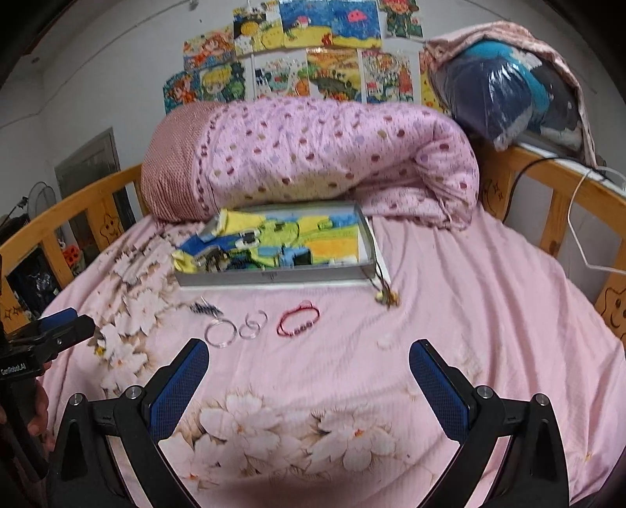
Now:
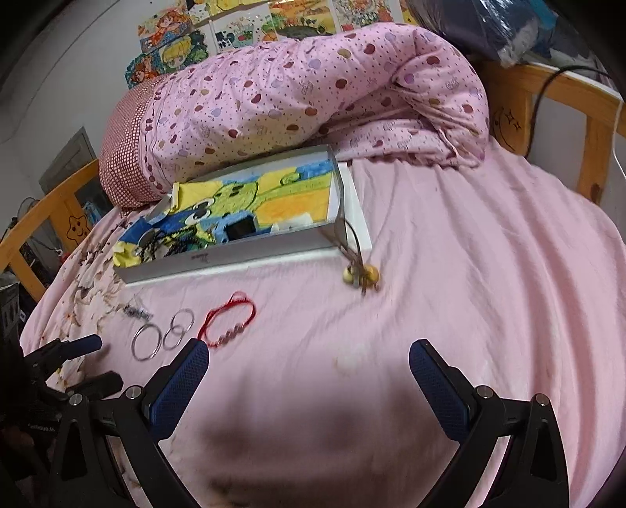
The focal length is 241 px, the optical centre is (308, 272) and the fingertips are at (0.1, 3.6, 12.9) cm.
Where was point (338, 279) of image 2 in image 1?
[372, 299]
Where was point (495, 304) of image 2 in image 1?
[467, 315]
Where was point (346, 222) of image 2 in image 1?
[377, 264]
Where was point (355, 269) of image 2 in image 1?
[385, 292]
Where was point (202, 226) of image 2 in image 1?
[259, 252]
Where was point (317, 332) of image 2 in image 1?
[364, 327]
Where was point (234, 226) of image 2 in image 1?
[300, 256]
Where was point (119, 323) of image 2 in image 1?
[187, 317]
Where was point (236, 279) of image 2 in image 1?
[300, 293]
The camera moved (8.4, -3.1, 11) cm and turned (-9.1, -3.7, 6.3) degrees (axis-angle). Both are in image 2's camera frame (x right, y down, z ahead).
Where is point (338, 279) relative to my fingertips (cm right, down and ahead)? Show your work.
In image 1: (372, 299)
Lens distortion: small
Corrected for the turn = (372, 299) rotated by (9.1, 3.7, -6.3) degrees = (389, 253)
Disparity in x = 389 − 338 = 51 px
Pixels from centre = 389 − 308 = 81 px
Depth = (focal length × move right − pixels from centre × move ahead) / disparity = (241 × 8.4 − 81 × 11) / 51 = (2024.4 − 891) / 51 = 1133.4 / 51 = 22.2 cm
Right of the camera = (x − centre x) × depth / focal length = (338 − 308) × 22.2 / 241 = 2.8 cm
Down from the camera = (y − centre y) × depth / focal length = (279 − 272) × 22.2 / 241 = 0.6 cm
Offset = (right, down, depth) − fingertips = (2.8, 0.6, 22.2) − (0.1, 3.6, 12.9) = (2.7, -3.0, 9.3) cm
Between the fingers? no
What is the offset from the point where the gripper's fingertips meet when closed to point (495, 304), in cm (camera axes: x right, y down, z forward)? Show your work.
In image 1: (467, 315)
Lens distortion: significant, but it mostly cancels in the depth
Corrected for the turn = (467, 315) rotated by (9.1, 3.7, -6.3) degrees = (490, 258)
Disparity in y = 258 − 304 = -46 px
Pixels from centre = 258 − 272 = -14 px
Depth = (focal length × move down − pixels from centre × move ahead) / disparity = (241 × (-3.1) − (-14) × 11) / (-46) = (-747.1 − (-154)) / (-46) = -593.1 / (-46) = 12.9 cm
Right of the camera ≈ 13.0 cm
Down from the camera ≈ 2.2 cm
Offset = (right, down, depth) − fingertips = (13.0, 2.2, 12.9) − (0.1, 3.6, 12.9) = (12.9, -1.4, 0.0) cm
Between the fingers? no
